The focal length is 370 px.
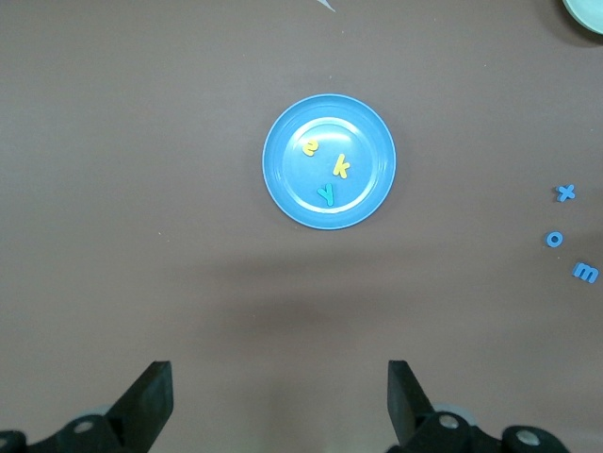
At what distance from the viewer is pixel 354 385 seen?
621 millimetres

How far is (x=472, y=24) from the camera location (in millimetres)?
534

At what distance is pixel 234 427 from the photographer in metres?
0.64

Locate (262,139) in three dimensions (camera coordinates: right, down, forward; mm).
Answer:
(-64, -140, 559)

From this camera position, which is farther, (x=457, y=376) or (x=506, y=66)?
(x=457, y=376)

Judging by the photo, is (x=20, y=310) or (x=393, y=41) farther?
(x=20, y=310)

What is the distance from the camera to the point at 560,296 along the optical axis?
1.961ft

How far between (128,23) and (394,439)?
0.80 meters

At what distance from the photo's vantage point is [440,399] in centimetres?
62.5

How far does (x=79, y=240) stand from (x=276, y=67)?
1.357 feet

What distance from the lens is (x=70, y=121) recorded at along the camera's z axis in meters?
0.56

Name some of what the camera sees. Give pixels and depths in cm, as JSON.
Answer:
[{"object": "blue plate", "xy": [368, 131], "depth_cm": 54.4}]

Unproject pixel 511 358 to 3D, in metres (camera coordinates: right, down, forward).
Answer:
(0.350, 0.216, 0.614)

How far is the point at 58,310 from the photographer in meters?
0.60

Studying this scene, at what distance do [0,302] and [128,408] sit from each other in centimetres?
66.3

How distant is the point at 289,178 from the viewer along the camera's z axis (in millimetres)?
559

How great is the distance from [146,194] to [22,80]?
0.25m
